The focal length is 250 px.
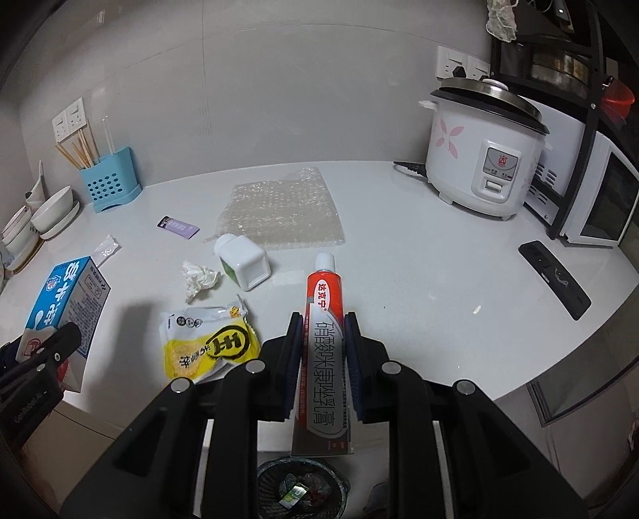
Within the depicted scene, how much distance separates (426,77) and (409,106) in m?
0.091

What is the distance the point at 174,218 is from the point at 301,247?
25.6 centimetres

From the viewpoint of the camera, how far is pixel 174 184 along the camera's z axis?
1.627 ft

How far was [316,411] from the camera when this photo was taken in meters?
0.082

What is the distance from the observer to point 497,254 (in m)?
0.311

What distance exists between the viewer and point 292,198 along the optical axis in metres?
0.412

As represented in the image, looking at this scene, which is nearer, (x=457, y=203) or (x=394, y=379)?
(x=394, y=379)

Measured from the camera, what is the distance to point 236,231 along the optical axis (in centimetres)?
34.3

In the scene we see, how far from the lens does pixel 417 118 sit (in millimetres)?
489

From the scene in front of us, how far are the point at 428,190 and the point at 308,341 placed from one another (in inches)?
17.74

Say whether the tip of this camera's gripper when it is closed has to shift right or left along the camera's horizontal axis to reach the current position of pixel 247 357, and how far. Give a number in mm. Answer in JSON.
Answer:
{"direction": "left", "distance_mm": 65}

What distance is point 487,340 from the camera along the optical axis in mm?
208

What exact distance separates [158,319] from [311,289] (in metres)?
0.215

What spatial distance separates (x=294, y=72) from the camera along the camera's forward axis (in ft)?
1.306

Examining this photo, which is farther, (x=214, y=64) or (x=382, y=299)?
(x=214, y=64)

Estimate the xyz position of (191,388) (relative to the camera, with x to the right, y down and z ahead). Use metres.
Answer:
(-0.041, 0.039, 0.060)

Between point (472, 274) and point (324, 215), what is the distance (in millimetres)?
231

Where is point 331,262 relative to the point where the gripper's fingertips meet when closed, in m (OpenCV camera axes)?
(0.002, -0.035, 0.010)

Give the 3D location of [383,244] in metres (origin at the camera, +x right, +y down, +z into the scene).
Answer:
(0.076, -0.020, 0.322)

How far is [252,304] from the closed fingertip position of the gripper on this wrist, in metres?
0.142

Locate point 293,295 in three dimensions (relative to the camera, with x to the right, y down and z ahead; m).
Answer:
(-0.034, 0.038, 0.257)

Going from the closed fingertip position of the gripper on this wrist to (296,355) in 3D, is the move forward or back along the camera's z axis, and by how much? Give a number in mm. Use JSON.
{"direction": "back", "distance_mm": 38}

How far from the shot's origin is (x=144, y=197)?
1.505ft

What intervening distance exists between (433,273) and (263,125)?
45.5 centimetres

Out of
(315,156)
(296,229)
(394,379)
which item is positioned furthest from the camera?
(315,156)

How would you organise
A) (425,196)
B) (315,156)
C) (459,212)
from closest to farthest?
(459,212)
(425,196)
(315,156)

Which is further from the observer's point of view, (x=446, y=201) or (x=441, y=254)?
(x=446, y=201)
